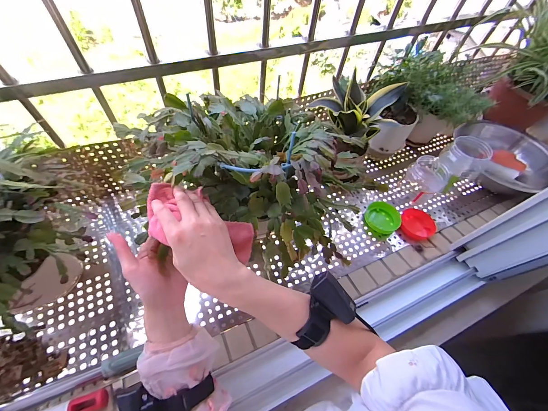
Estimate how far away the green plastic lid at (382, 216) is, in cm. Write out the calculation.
Endpoints: (363, 218), (401, 218)
Physical size ≈ 10.4 cm
Size in pixels = 401 - 363 = 38 px
Focal length ≈ 260 px
Distance = focal length * physical size / size in pixels = 260 * 10.4 / 38 = 71.2 cm
